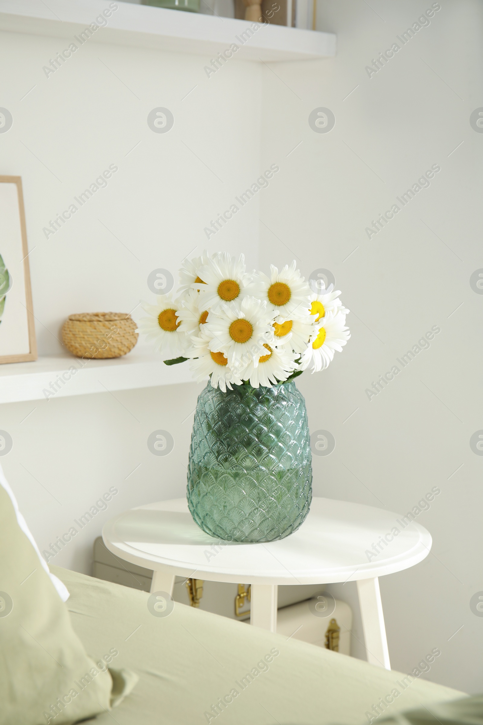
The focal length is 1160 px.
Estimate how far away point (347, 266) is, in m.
2.12
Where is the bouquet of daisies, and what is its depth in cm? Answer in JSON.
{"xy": [246, 323], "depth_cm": 155.9}
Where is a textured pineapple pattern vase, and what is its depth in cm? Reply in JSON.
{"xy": [250, 462], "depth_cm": 161.5}
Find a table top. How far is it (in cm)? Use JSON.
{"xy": [273, 562], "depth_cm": 158.8}
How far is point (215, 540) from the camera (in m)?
1.67
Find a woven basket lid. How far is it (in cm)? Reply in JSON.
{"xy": [99, 317], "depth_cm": 193.7}
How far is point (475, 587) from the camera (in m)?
1.94
